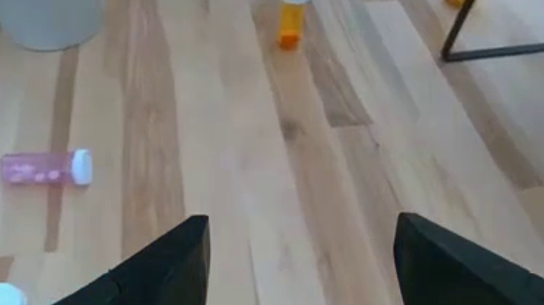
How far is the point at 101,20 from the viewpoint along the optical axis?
1.560 ft

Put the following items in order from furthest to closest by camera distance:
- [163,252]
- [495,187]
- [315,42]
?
[315,42], [495,187], [163,252]

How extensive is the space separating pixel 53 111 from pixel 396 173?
0.297m

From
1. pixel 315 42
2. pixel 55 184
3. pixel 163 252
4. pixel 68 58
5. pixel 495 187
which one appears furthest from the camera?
pixel 315 42

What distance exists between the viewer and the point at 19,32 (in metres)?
0.431

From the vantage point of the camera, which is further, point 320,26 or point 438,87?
point 320,26

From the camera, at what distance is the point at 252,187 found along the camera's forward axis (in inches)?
14.35

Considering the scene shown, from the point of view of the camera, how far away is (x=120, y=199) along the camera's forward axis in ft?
1.144

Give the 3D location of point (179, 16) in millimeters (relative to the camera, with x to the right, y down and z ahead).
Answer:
(-100, -146, 497)

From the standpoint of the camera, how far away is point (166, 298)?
7.2cm

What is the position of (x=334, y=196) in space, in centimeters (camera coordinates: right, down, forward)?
(4.8, 3.4, 36.5)

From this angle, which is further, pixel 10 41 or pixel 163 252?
pixel 10 41

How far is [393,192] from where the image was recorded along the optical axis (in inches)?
14.61

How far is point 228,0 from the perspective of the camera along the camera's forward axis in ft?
1.714

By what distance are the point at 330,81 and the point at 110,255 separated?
25.4cm

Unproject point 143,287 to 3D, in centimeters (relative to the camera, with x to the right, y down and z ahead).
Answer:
(-1.9, 2.0, 6.9)

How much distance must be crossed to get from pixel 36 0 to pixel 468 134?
1.307ft

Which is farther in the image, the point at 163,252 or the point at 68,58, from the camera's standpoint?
the point at 68,58

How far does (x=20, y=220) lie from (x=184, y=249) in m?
0.299

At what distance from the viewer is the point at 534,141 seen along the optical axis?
0.418m

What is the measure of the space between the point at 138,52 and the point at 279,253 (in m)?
0.253

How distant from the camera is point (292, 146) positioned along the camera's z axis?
394mm

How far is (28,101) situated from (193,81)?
5.81 inches
